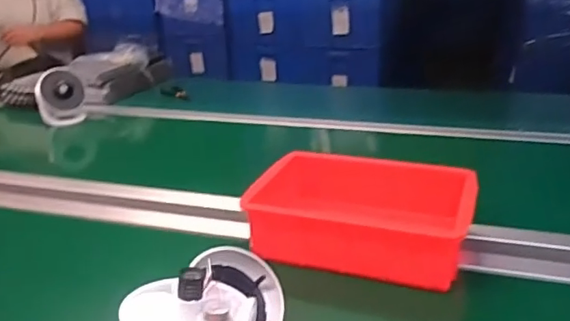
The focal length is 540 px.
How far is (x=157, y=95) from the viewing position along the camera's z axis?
159.6 centimetres

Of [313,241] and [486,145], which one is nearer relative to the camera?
[313,241]

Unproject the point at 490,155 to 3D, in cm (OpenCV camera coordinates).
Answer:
(69.6, -1.9, 182.6)

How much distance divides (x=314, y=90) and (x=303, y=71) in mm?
366

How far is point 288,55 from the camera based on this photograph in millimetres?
2744

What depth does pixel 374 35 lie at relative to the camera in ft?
8.373

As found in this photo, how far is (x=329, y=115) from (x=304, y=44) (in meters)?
0.435

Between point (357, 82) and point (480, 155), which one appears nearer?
point (480, 155)

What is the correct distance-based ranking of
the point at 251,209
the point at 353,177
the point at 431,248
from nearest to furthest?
the point at 431,248 < the point at 251,209 < the point at 353,177

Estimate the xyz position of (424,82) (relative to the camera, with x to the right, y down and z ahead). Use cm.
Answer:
(65.3, -36.6, 253.6)

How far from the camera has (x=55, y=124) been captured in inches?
54.62

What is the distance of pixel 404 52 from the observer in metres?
2.578

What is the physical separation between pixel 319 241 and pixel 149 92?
1038 millimetres

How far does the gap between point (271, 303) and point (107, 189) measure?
65.9cm

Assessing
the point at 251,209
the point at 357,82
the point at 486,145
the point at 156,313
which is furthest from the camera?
the point at 357,82

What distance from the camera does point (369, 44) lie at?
255.5 cm

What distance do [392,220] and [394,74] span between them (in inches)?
71.67

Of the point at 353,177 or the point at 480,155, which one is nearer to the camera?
the point at 353,177

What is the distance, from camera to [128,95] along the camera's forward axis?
1544 mm

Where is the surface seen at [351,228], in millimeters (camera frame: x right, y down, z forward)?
(83, 85, 674)

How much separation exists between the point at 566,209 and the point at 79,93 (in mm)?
1442

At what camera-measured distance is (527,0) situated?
2.360m

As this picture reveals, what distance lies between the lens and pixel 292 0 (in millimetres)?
2610
